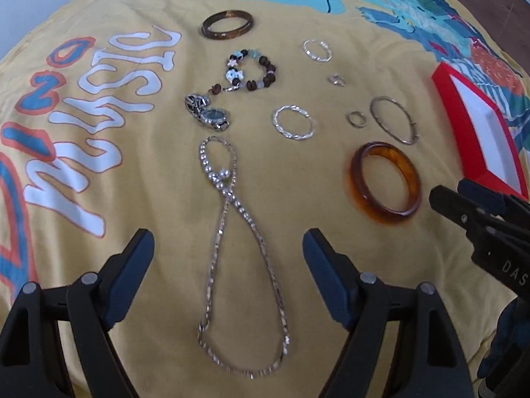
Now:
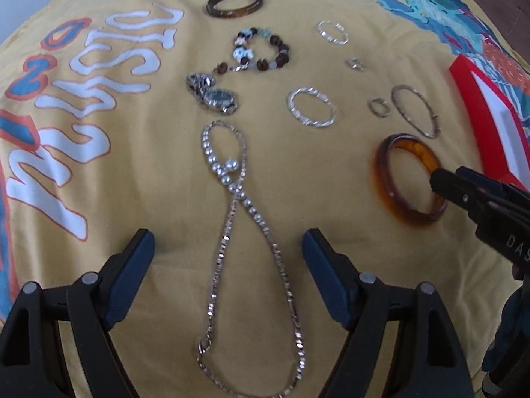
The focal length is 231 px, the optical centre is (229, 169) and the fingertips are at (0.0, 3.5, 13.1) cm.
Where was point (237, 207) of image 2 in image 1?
[229, 207]
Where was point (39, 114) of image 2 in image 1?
[53, 129]
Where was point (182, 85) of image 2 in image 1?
[181, 104]
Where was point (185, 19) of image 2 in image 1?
[182, 41]
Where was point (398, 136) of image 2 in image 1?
[372, 144]
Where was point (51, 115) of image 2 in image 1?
[65, 130]
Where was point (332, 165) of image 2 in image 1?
[310, 171]
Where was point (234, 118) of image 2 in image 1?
[226, 133]
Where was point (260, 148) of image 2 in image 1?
[248, 158]
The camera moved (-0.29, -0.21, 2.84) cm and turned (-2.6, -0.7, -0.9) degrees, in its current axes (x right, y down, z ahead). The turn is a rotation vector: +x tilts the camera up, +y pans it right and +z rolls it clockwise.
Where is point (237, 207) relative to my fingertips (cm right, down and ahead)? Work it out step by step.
Match in image 1: (229, 207)
Lens distortion: too large to triangulate
Depth by eye ≈ 12.4 cm
Right of the camera = (x - centre x) × depth / focal length = (237 - 229) × 12.4 / 231 = 0.4 cm
Down from the camera = (y - centre y) × depth / focal length = (207 - 169) × 12.4 / 231 = 2.0 cm
Offset = (right, down, depth) - fingertips = (0.4, 2.0, 12.4) - (0.0, 3.5, 13.1) = (0.4, -1.5, -0.7) cm
Is that point where the fingertips would close? maybe
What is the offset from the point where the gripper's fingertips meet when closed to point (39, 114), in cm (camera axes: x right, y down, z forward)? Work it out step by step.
Match in image 1: (53, 129)
Lens distortion: too large to triangulate
Depth by eye ≈ 14.9 cm
Right of the camera ≈ -16.9 cm
Down from the camera ≈ -4.9 cm
Offset = (right, down, depth) - fingertips = (-16.9, -4.9, 14.9) - (0.0, 3.5, 13.1) = (-16.9, -8.4, 1.8) cm
Is that point where the fingertips would close? no
